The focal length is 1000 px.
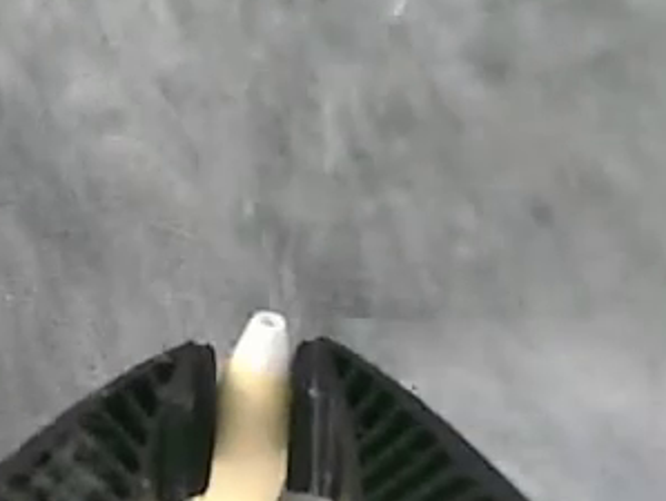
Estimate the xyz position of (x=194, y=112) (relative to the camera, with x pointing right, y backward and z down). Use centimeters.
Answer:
(-2.0, -14.1, -2.0)

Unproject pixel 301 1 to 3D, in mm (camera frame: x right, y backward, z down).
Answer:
(-4, -136, -34)

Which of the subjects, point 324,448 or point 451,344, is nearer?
point 324,448

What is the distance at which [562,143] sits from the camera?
0.14 metres

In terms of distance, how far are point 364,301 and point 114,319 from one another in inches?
1.47

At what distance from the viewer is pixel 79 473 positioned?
10.3 cm

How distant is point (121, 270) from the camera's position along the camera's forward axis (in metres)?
0.15

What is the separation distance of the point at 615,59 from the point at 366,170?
3.7 cm

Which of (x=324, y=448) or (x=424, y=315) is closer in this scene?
(x=324, y=448)

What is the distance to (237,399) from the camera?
0.429 feet

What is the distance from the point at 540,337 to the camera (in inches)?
5.62

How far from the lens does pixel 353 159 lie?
5.52 inches

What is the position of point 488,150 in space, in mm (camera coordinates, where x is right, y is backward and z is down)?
(21, -138, -14)

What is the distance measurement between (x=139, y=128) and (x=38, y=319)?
33mm

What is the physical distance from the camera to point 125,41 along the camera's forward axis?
14.0cm

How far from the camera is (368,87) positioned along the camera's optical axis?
0.452 feet

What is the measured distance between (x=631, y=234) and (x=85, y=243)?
7.8cm

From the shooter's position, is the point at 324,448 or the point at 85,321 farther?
the point at 85,321

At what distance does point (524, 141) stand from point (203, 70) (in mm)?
46

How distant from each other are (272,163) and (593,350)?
0.05 metres

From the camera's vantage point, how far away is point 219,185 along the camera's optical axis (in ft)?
0.47
